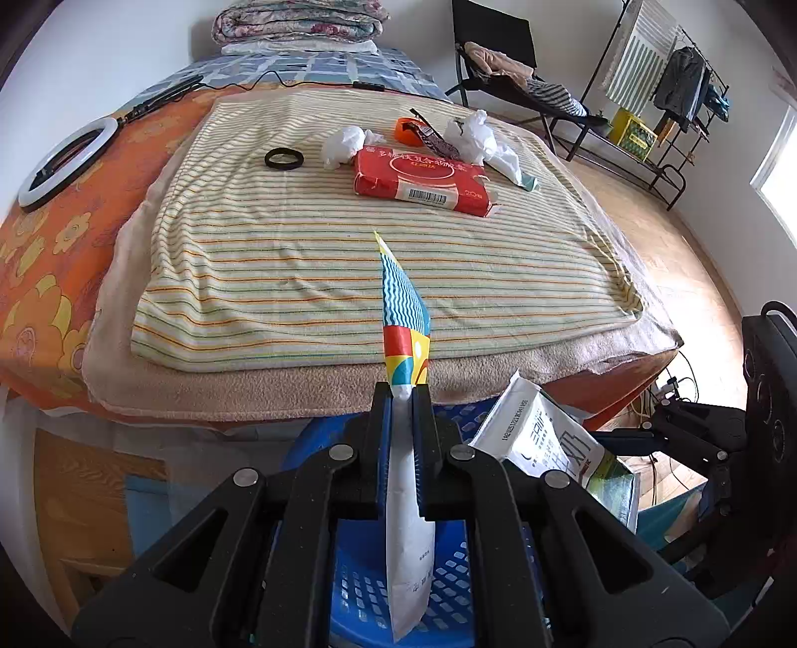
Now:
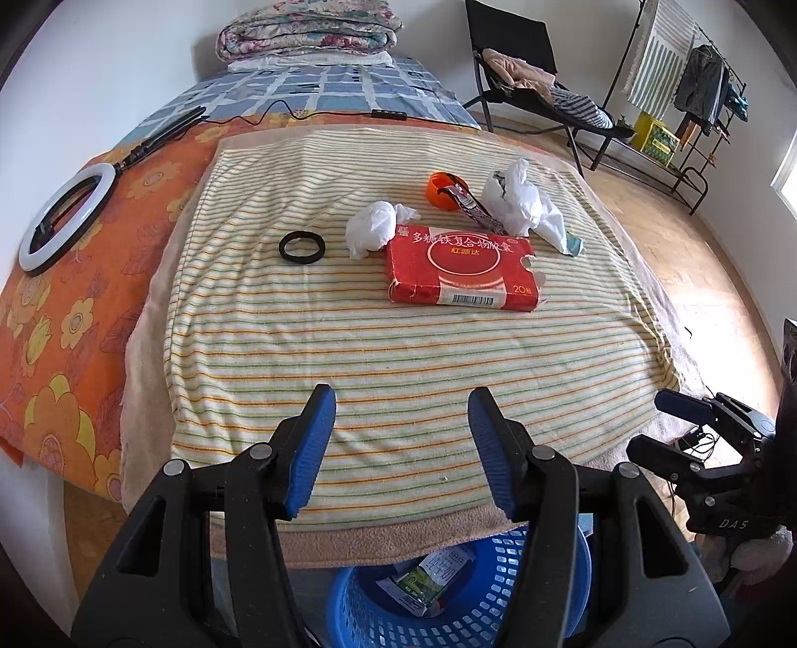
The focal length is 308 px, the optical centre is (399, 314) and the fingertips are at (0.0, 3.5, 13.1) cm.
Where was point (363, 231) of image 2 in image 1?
[336, 145]
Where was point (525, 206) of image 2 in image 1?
[479, 138]
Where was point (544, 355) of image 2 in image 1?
[495, 247]
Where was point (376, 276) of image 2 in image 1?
[345, 180]
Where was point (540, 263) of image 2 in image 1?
[495, 189]
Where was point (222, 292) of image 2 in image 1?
[212, 188]
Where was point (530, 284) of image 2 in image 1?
[481, 192]
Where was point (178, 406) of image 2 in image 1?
[157, 263]
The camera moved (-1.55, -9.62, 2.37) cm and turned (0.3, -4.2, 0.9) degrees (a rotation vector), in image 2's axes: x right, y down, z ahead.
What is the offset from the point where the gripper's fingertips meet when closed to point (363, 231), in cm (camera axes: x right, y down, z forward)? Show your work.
Match in image 1: (336, 145)
Lens distortion: too large to triangulate
Estimated depth: about 24.2 cm
Right of the camera: about -3.0 cm
Down from the camera: about -6.7 cm
Offset = (right, down, depth) - fingertips = (-3.0, -6.7, 24.2) - (0.0, 3.5, 13.1) = (-3.0, -10.2, 11.1) cm
Between the fingers? no
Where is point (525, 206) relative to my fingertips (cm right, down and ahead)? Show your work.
Match in image 1: (479, 138)
Lens distortion: too large to triangulate
Estimated depth: about 28.0 cm
Right of the camera: about 12.8 cm
Down from the camera: about -10.9 cm
Offset = (right, down, depth) - fingertips = (12.8, -10.9, 28.0) - (0.0, 3.5, 13.1) = (12.8, -14.4, 14.9) cm
Between the fingers? no
